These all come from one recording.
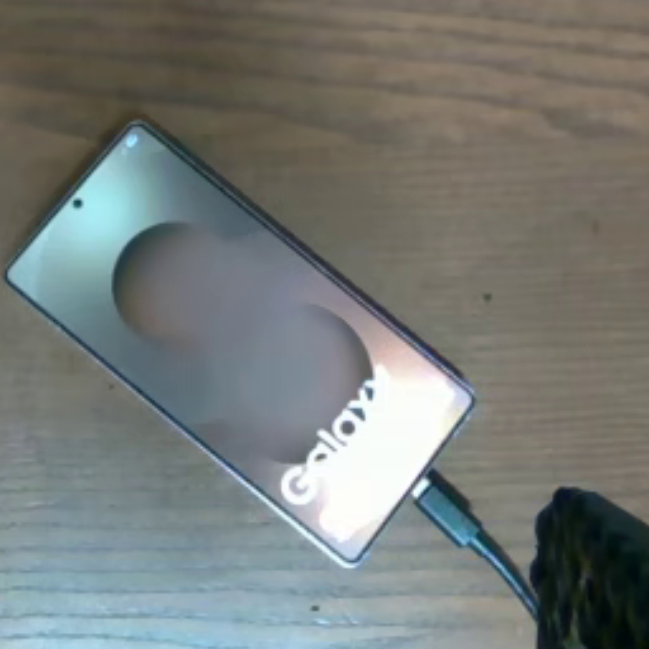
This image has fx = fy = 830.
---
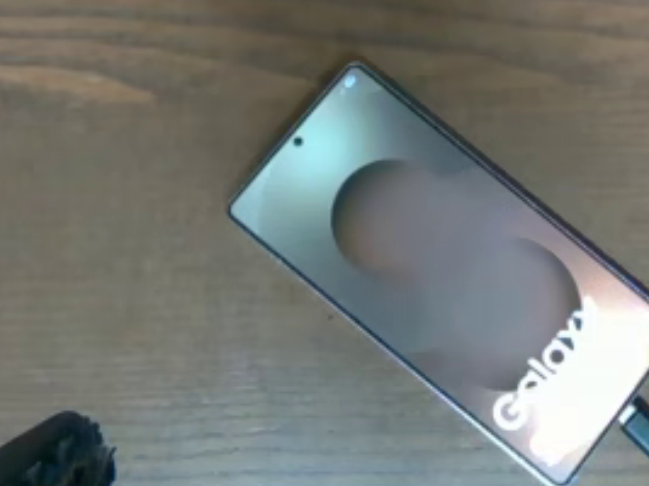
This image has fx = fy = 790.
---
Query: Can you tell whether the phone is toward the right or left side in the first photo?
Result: left
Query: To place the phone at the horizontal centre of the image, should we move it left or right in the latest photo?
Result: left
